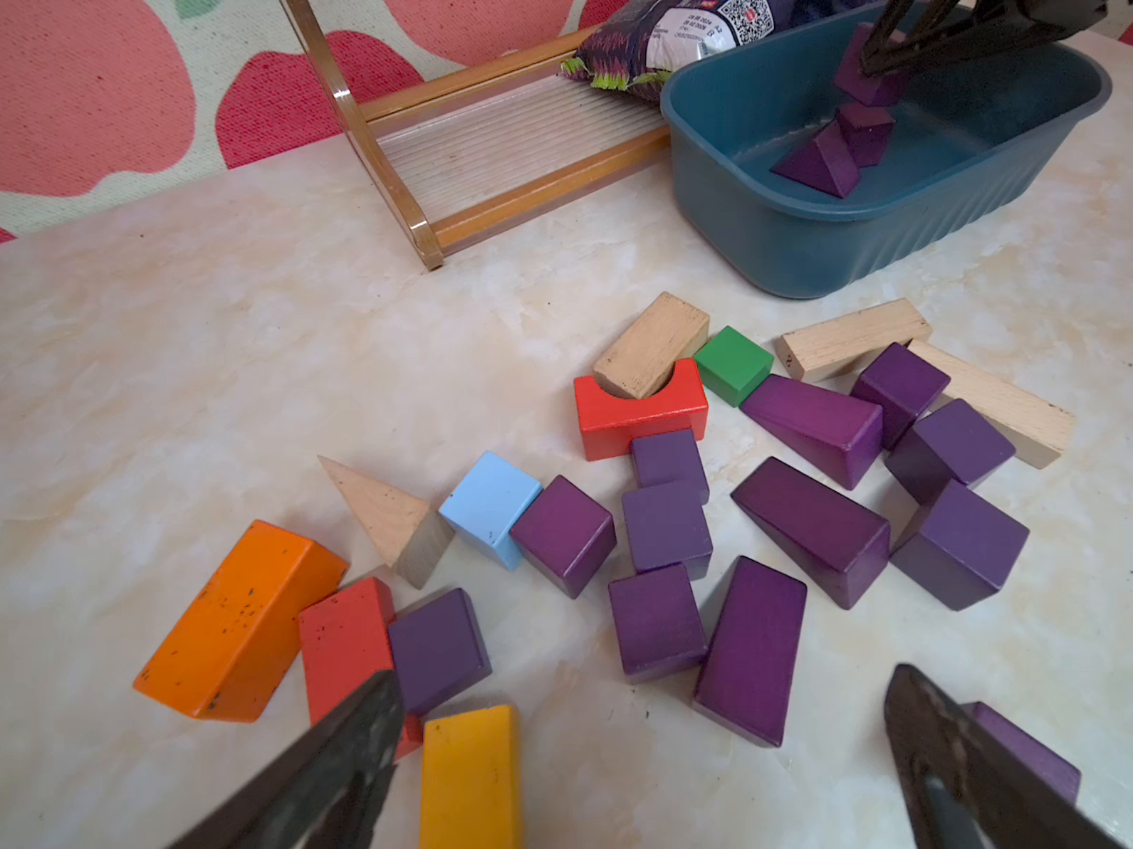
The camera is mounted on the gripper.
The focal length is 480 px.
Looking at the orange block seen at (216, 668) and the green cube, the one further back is the green cube.
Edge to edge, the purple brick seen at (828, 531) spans 3.2cm.
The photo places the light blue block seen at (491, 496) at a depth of 19.0cm.
